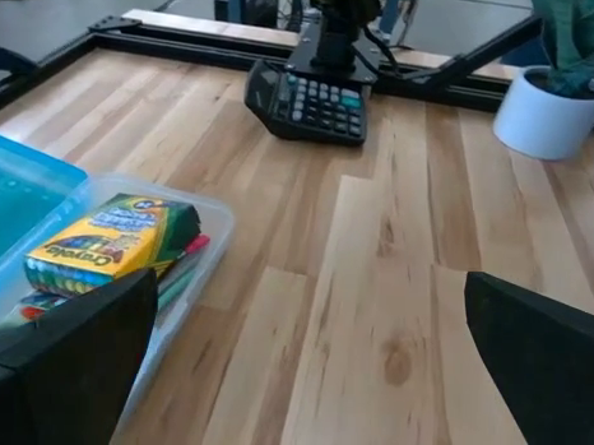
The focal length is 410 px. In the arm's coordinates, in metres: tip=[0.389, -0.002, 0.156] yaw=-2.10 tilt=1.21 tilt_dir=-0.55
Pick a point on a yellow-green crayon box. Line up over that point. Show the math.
Yellow-green crayon box: at (114, 241)
Going straight down, the gripper lands: below the picture
Offset right in the picture ≈ -0.116 m
Offset up in the picture ≈ 0.128 m
Picture right, in the arm's axes = (cos(yaw), sin(yaw)) = (cos(-2.10), sin(-2.10)) = (-0.505, -0.863)
Picture up, in the arm's axes = (-sin(yaw), cos(yaw)) = (0.863, -0.505)
Move = offset right × picture right + offset up × picture up = -0.116 × (-0.505, -0.863) + 0.128 × (0.863, -0.505) = (0.169, 0.035) m
Target = tip + move = (0.389, -0.002) + (0.169, 0.035) = (0.558, 0.033) m
Length of the move = √(0.169² + 0.035²) = 0.173 m
Lined up already (within 0.02 m)? 0.173 ≥ 0.02, so no
